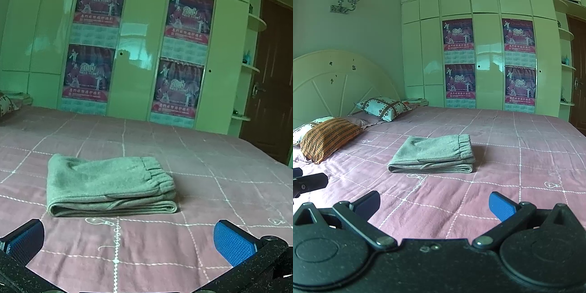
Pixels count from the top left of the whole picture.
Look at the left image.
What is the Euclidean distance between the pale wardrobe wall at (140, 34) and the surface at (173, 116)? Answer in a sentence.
The estimated distance from the surface at (173, 116) to the pale wardrobe wall at (140, 34) is 0.73 metres.
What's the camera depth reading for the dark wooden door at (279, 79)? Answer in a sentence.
The dark wooden door at (279, 79) appears at a camera distance of 2.57 metres.
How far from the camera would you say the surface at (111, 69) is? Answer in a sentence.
The distance from the camera to the surface at (111, 69) is 2.01 metres.
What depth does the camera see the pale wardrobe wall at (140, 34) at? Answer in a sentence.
The pale wardrobe wall at (140, 34) appears at a camera distance of 1.97 metres.
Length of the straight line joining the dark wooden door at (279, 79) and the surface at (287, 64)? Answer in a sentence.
distance from the dark wooden door at (279, 79) to the surface at (287, 64) is roughly 0.21 metres
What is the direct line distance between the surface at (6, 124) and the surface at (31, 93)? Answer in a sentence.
distance from the surface at (6, 124) to the surface at (31, 93) is roughly 1.06 metres
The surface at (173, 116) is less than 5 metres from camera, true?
Yes.
